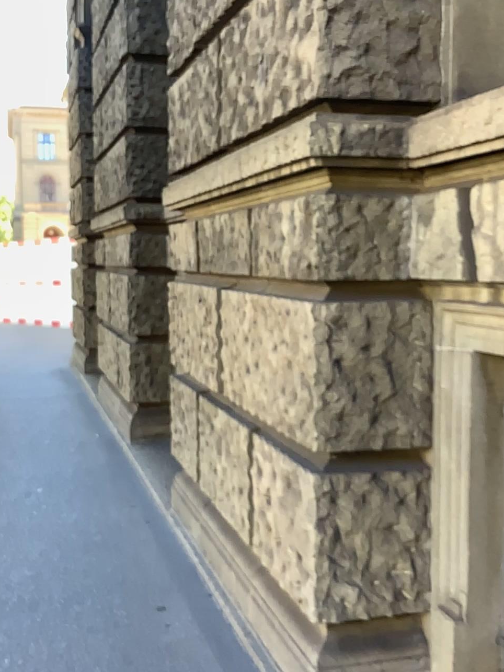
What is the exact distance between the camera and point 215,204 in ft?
11.3

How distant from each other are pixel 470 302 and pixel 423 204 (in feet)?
1.08

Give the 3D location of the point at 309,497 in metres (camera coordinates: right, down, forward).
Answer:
(0.17, 0.48, 2.52)

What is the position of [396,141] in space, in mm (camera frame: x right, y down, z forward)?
(406, -551, 2406)

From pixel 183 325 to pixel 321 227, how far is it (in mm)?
1870

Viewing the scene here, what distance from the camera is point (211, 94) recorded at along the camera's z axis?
11.3ft

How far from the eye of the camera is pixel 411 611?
8.61 ft

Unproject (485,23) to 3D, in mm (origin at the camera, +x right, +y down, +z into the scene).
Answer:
(666, -890, 2428)

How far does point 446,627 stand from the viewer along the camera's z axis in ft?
8.33

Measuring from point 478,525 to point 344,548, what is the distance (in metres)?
0.39

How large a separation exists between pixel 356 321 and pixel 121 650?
5.00ft

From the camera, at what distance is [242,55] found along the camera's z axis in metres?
3.02

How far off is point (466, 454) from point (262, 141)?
1188mm

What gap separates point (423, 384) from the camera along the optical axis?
8.31 ft

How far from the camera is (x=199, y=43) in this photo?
11.9 ft

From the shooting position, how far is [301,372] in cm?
255

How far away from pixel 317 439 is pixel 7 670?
143cm

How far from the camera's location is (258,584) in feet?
10.2
